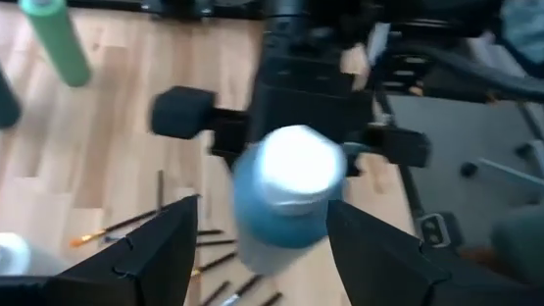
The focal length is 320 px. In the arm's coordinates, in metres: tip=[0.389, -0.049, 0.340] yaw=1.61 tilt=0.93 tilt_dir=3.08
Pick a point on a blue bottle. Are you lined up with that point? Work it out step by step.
Blue bottle: at (289, 169)
Where the gripper would land if it went straight down: (265, 219)
Gap right in the image ~ 0.006 m
Gap up in the image ~ 0.012 m
Image right, in the arm's axes = (cos(yaw), sin(yaw)) = (cos(1.61), sin(1.61)) = (-0.039, 0.999)
Image up, in the arm's axes = (-sin(yaw), cos(yaw)) = (-0.999, -0.039)
Move = gap right * image right + gap up * image up = 0.006 * (-0.039, 0.999) + 0.012 * (-0.999, -0.039) = (-0.012, 0.006) m
New position = tip + move = (0.389, -0.049) + (-0.012, 0.006) = (0.377, -0.043) m
Length of the move = sqrt((-0.012)**2 + 0.006**2) = 0.013 m
Lined up (within 0.02 m)? 0.013 < 0.02, so yes
